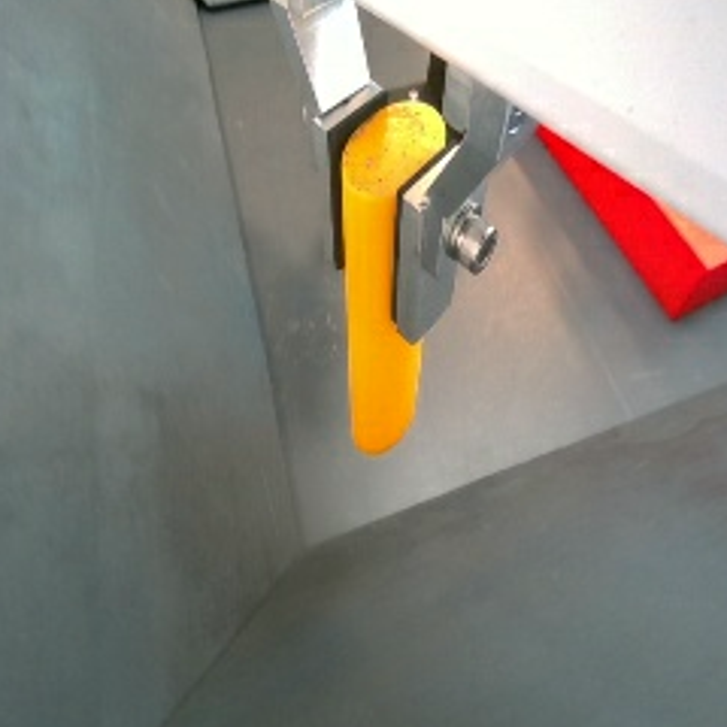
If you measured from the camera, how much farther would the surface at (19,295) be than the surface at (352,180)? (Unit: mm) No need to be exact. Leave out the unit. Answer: 113
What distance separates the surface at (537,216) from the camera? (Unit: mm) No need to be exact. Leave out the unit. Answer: 431
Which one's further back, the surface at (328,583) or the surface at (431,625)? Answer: surface at (328,583)
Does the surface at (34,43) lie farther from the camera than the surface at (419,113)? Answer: Yes.
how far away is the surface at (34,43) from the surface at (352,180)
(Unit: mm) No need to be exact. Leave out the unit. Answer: 327
